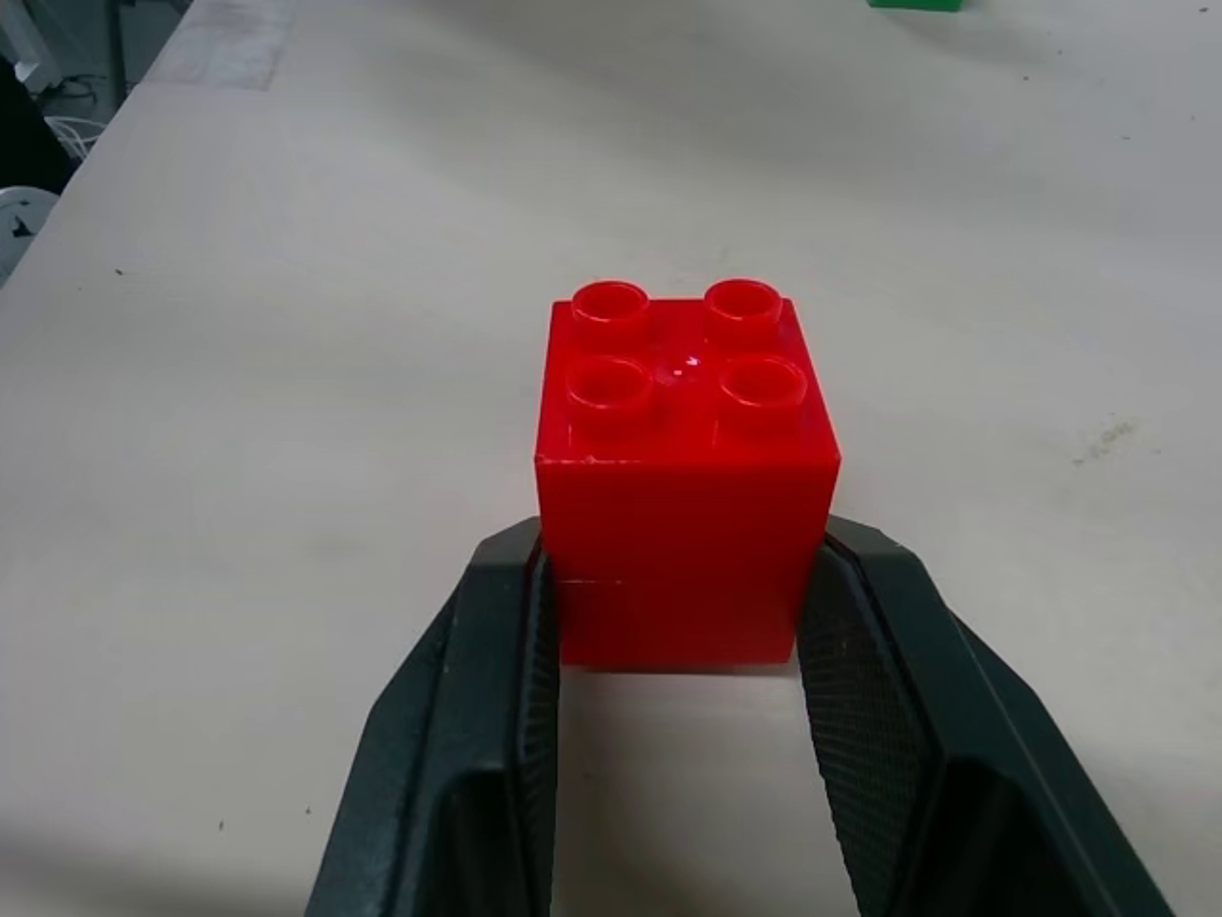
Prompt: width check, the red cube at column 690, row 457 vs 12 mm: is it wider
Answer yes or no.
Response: yes

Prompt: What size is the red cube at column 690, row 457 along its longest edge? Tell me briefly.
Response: Measured end to end, the red cube at column 690, row 457 is approximately 45 mm.

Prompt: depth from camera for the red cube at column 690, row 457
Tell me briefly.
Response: The camera is separated from the red cube at column 690, row 457 by 73 mm.

